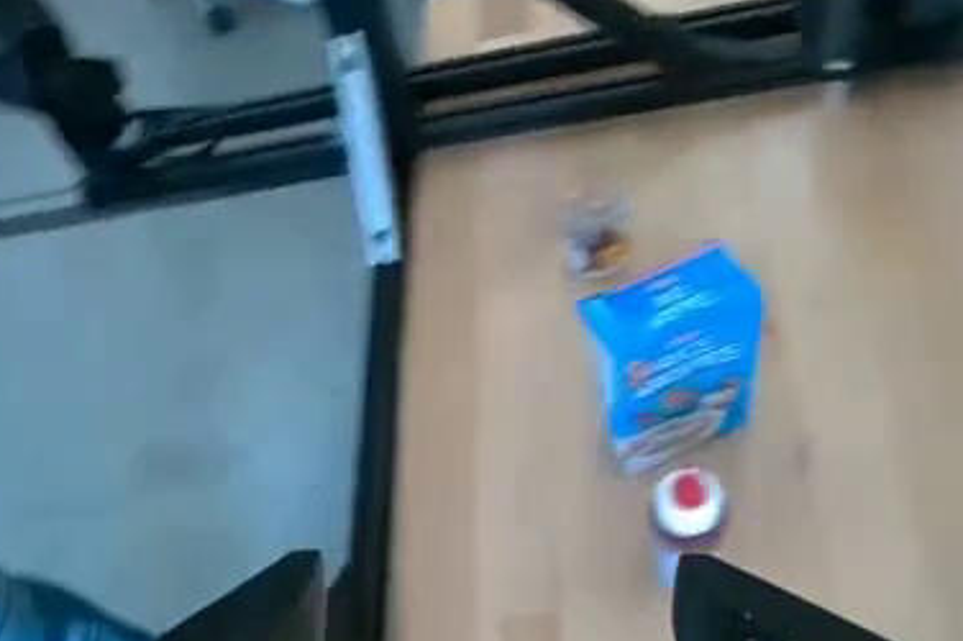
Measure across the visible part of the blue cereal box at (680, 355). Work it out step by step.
True span ≈ 7.9 cm
Edge pixels: (606, 388), (758, 321)
Span in the image = √((758 − 606)² + (388 − 321)²) = 166 px
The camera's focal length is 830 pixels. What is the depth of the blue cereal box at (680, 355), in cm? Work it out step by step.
Depth = focal length × true span / span in the image = 830 × 7.9 / 166 = 39.5 cm
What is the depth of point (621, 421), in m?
0.428
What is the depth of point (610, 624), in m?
0.445
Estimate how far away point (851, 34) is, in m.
0.545
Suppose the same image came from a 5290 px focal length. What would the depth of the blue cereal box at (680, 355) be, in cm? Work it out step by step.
Depth = focal length × true span / span in the image = 5290 × 7.9 / 166 = 251.8 cm
